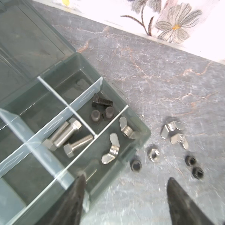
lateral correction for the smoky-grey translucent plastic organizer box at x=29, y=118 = Left.
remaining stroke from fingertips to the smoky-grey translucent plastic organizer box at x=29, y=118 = 5.5 inches.
